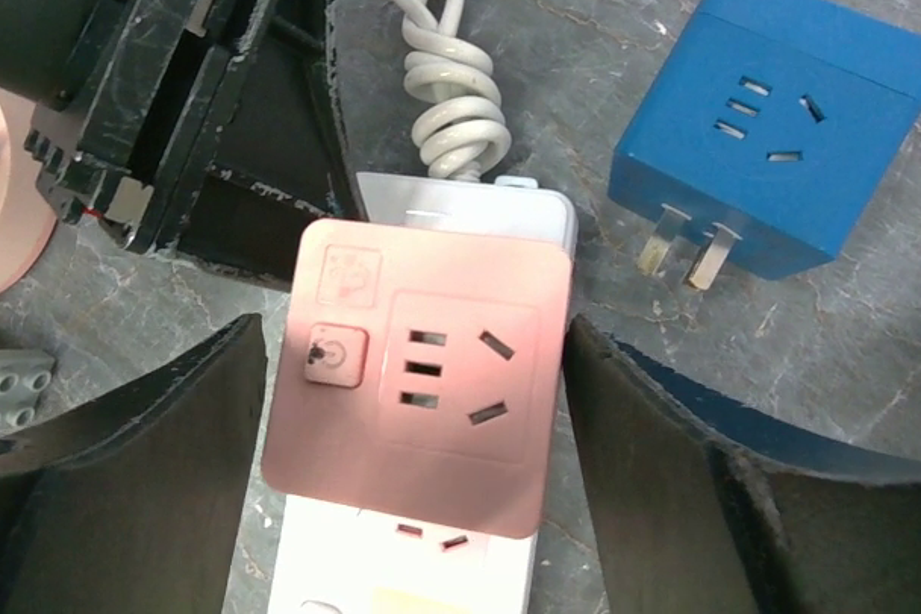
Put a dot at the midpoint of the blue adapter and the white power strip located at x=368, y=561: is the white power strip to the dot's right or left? left
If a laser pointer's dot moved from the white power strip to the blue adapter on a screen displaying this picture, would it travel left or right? right
